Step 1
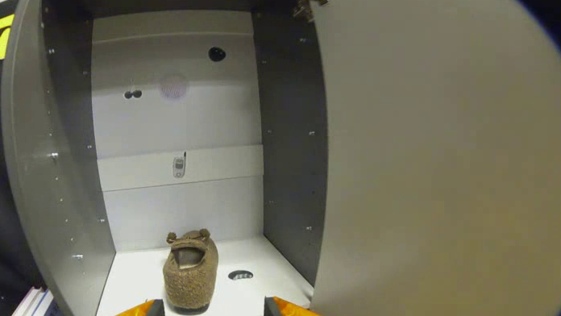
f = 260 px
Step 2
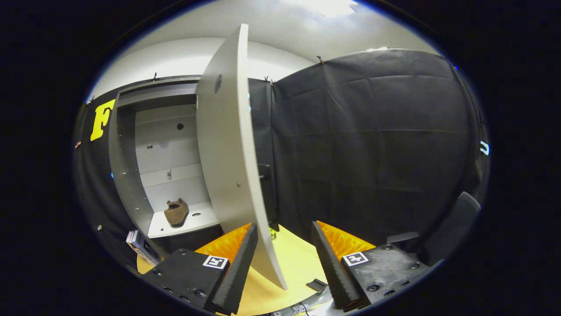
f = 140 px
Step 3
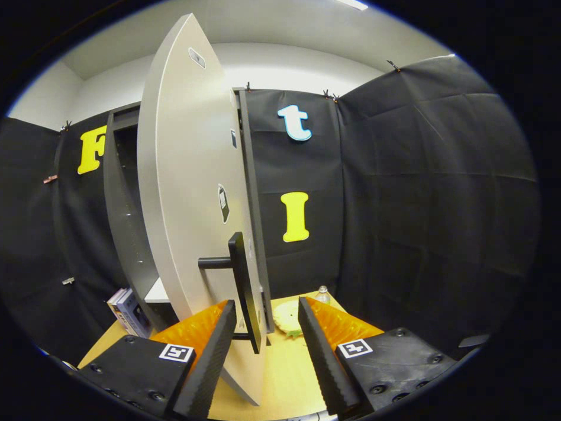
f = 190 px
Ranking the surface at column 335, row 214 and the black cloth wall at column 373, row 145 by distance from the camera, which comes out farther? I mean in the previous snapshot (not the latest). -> the surface at column 335, row 214
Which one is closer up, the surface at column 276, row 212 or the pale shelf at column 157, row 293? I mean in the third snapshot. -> the pale shelf at column 157, row 293
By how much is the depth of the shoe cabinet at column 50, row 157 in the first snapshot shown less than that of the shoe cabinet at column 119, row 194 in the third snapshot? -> 173 mm
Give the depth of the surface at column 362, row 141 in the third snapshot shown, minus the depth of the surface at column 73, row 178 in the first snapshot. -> 620 mm
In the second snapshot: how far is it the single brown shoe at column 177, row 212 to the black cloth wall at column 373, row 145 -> 970 mm
